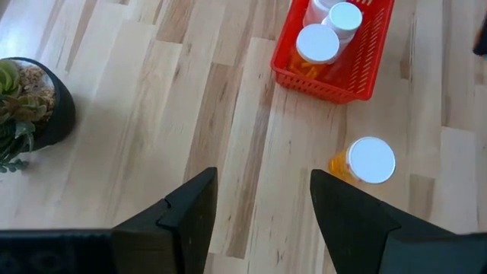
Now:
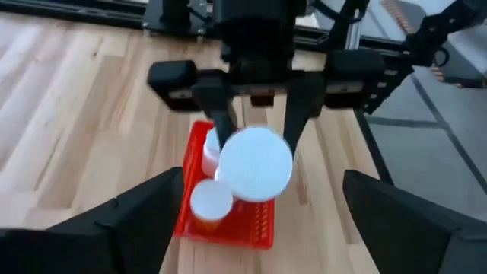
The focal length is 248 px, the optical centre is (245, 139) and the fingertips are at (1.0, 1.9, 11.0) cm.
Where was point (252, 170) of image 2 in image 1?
out of view
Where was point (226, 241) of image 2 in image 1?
[324, 85]
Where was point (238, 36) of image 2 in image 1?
out of view
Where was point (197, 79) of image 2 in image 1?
out of view
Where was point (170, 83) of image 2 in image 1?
out of view
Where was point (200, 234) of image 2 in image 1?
[301, 71]
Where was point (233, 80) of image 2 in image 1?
out of view
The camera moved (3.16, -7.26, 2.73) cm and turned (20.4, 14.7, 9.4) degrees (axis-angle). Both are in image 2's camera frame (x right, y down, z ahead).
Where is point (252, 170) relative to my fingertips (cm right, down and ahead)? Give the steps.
Match in image 1: out of view, so can't triangulate
Depth ≈ 14.8 cm
Right of the camera = (x - centre x) · depth / focal length = (252 - 245) · 14.8 / 248 = 0.4 cm
Down from the camera = (y - centre y) · depth / focal length = (170 - 139) · 14.8 / 248 = 1.9 cm
Offset = (right, down, depth) - fingertips = (0.4, 1.9, 14.8) - (1.0, 1.9, 11.0) = (-0.6, 0.0, 3.8) cm
Between the fingers? no
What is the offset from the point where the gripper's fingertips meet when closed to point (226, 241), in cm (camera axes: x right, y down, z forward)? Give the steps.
Match in image 1: (324, 85)
Lens distortion: small
Without the rotation = (324, 85) rotated by (-20.4, -14.7, -9.4) degrees = (255, 168)
Shift in y = 168 - 241 = -73 px
Pixels from centre = 168 - 139 = 29 px
Depth = (focal length · move down - pixels from centre · move ahead) / shift = (248 · (-7.26) - 29 · 2.73) / (-73) = (-1800.48 - 79.17) / (-73) = -1879.65 / (-73) = 25.7 cm
Right of the camera = (x - centre x) · depth / focal length = (226 - 245) · 25.7 / 248 = -2.0 cm
Down from the camera = (y - centre y) · depth / focal length = (241 - 139) · 25.7 / 248 = 10.6 cm
Offset = (right, down, depth) - fingertips = (-2.0, 10.6, 25.7) - (1.0, 1.9, 11.0) = (-3.0, 8.7, 14.7) cm
Between the fingers? no
